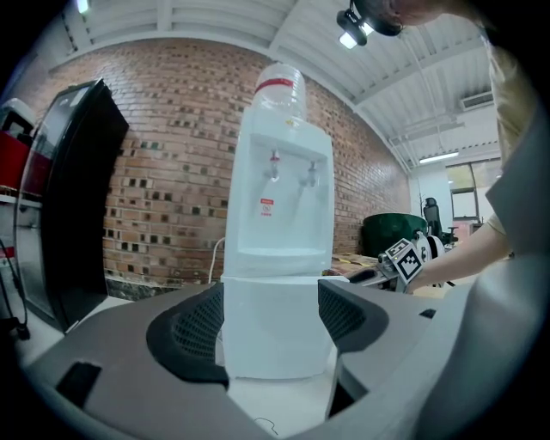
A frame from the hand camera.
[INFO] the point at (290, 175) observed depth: 35 cm
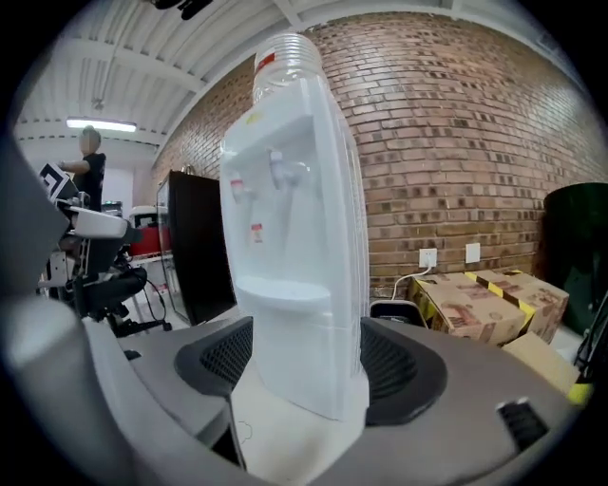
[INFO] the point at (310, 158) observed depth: 21 cm
